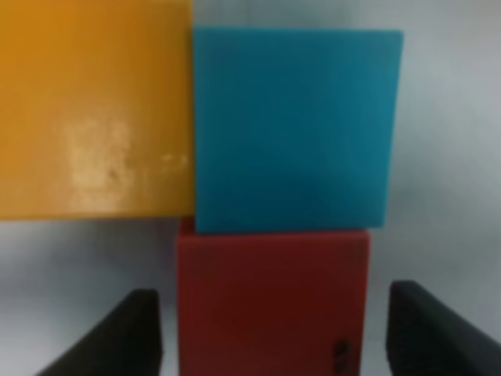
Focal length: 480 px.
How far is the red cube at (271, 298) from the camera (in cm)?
10.3
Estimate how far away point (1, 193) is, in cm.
9.2
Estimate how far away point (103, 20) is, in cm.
8.8
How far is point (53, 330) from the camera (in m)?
0.134
